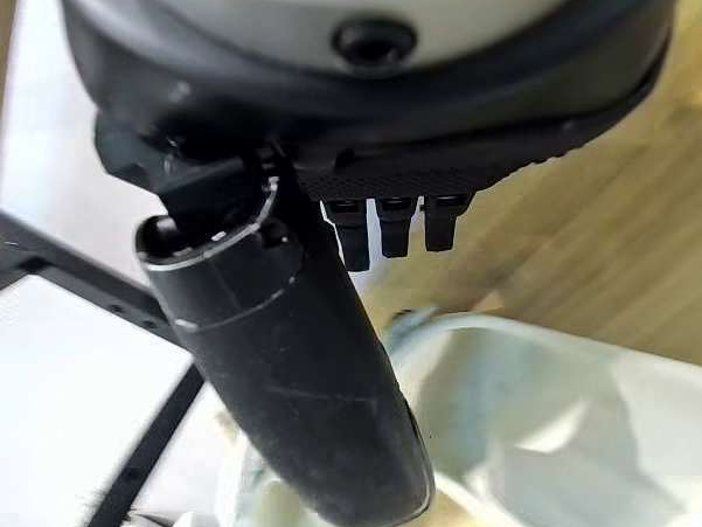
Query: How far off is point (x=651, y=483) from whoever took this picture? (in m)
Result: ~0.155 metres
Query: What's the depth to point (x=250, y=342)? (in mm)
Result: ~61 millimetres
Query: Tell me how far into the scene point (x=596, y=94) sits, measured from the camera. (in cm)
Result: ~5.2 centimetres
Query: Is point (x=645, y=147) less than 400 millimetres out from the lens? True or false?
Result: True
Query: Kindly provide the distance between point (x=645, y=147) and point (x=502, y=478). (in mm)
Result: ~193 millimetres
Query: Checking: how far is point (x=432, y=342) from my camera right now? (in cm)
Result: ~20.5 centimetres
